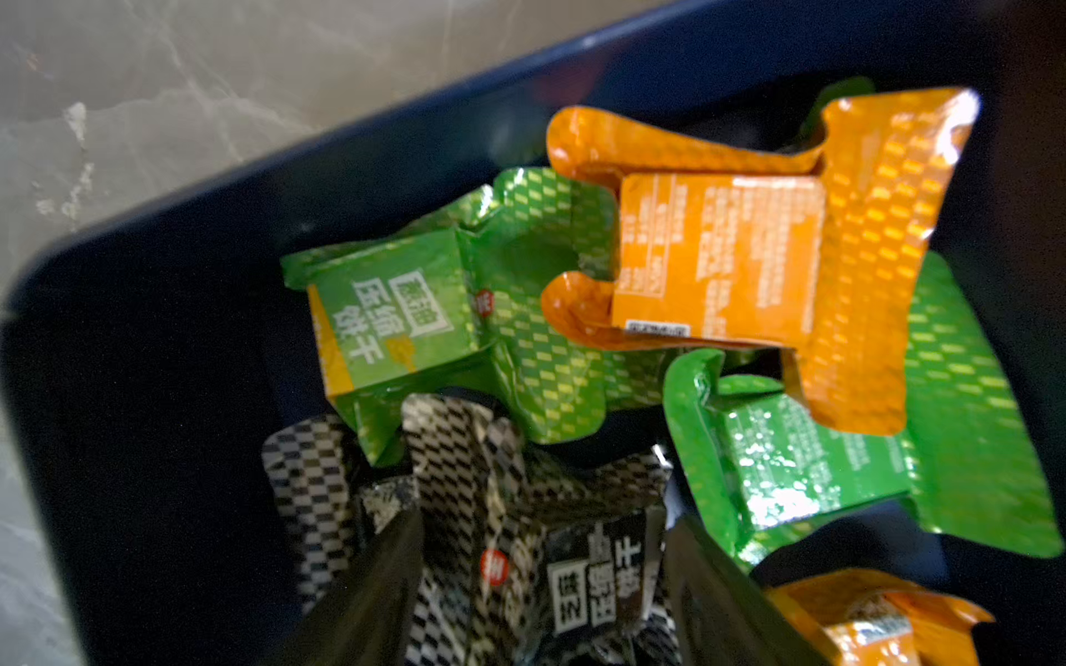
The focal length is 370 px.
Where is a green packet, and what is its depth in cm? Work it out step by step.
Location: (427, 317)
Edge pixels: (439, 210), (528, 438)
Apparent size = sqrt((528 - 439)^2 + (438 - 210)^2) = 245 px
Physical size ≈ 6.1 cm
Distance from the camera = focal length * physical size / apparent size = 370 * 6.1 / 245 = 9.2 cm
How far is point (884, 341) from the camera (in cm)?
8.4
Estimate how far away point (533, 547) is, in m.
0.08
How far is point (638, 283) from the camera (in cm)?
8.1
